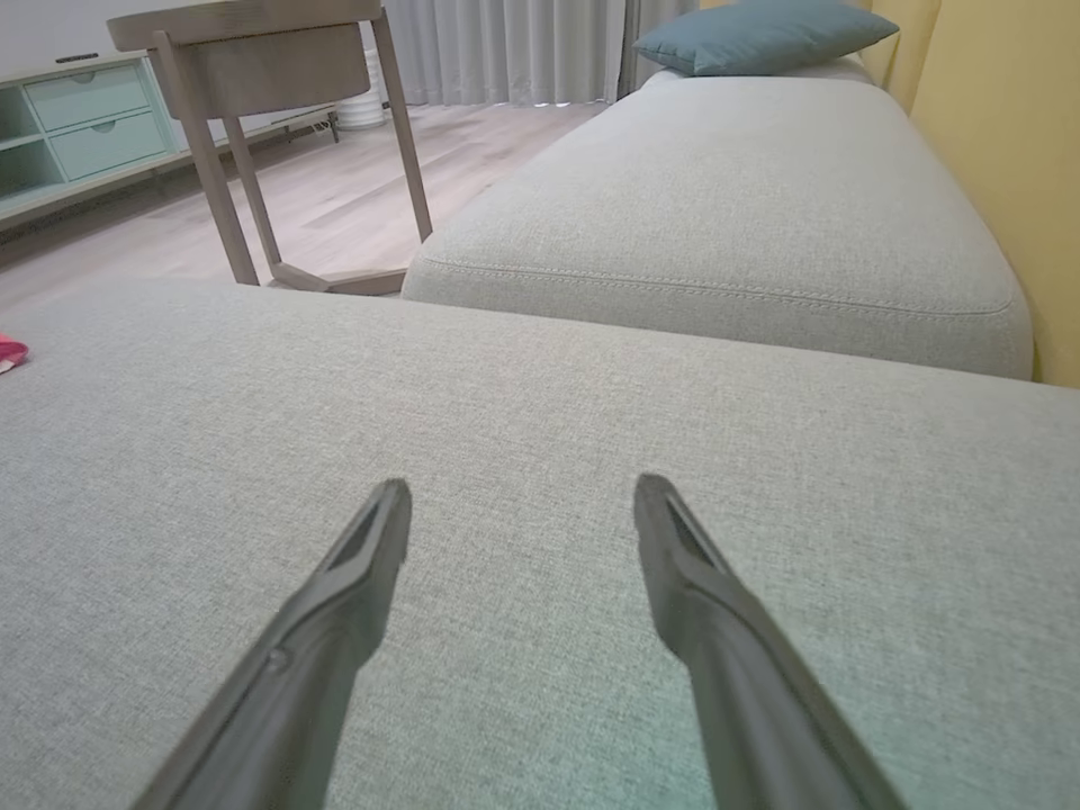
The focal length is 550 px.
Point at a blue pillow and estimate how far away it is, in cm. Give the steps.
Position in the image: (761, 37)
Endpoints: (639, 40), (889, 35)
Size in the image = √((889 − 639)² + (40 − 35)²) = 250 px
Actual size ≈ 59.7 cm
Depth = focal length × actual size ÷ size in the image = 550 × 59.7 ÷ 250 = 131.3 cm
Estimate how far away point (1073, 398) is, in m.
0.246
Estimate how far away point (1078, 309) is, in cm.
39.5
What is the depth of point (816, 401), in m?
0.246
